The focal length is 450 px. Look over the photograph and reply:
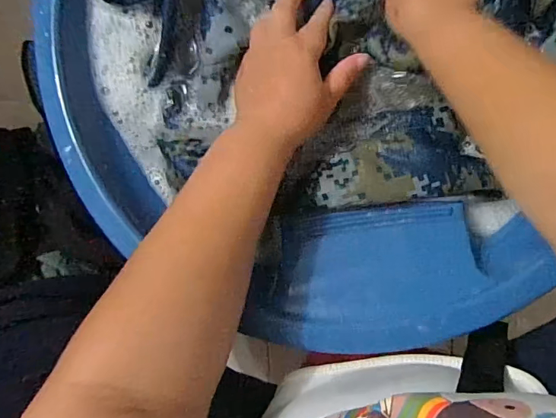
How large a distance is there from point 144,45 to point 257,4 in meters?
0.10

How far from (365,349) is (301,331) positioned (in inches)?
2.04

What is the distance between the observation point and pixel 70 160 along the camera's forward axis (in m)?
0.39

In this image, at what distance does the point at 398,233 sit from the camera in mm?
357

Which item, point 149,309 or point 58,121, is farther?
point 58,121

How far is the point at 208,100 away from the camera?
15.61 inches

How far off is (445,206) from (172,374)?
0.24 m

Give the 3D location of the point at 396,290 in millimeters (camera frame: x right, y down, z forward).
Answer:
(95, 64, 345)

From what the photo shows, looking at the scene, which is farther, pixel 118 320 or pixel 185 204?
pixel 185 204

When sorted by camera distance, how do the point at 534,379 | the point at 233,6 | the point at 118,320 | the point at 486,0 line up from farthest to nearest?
the point at 233,6 → the point at 486,0 → the point at 534,379 → the point at 118,320

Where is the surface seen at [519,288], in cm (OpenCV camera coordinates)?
(18.1, 6.0, 31.6)

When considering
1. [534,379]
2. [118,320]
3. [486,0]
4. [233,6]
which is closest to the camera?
[118,320]

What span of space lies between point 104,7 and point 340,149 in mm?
235

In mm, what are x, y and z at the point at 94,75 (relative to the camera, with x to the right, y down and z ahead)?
(-155, -115, 410)

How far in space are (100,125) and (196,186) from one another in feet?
0.47

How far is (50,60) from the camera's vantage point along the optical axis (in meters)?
0.39

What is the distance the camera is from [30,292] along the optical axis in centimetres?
63.2

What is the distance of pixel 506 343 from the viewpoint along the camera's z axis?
0.35 m

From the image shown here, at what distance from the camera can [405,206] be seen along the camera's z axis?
1.192 ft

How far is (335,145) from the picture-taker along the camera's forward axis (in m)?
0.38

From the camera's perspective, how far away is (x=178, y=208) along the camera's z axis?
310 millimetres

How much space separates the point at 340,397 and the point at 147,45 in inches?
12.89

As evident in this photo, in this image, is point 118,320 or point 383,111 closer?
point 118,320
